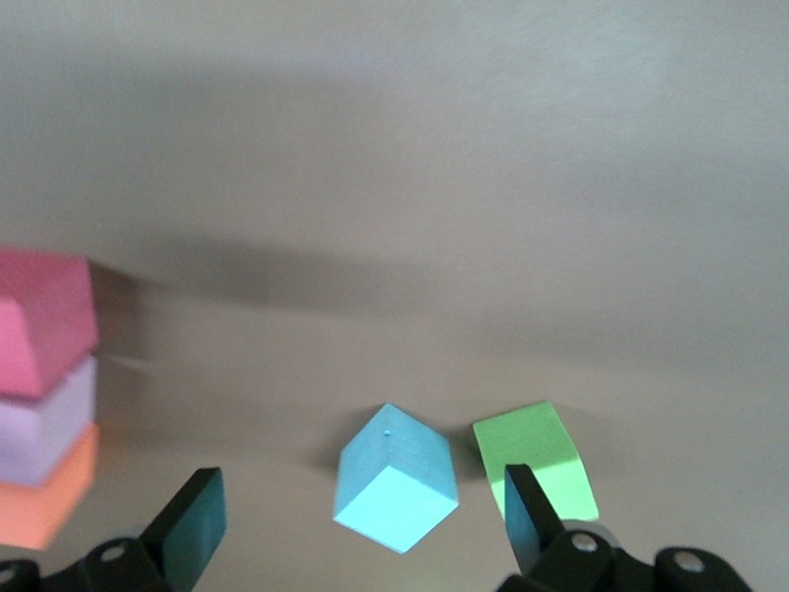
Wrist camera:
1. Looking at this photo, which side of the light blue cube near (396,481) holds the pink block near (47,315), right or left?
Left.
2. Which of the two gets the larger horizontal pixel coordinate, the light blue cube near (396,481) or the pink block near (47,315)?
The light blue cube.
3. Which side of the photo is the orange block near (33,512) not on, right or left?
Right.
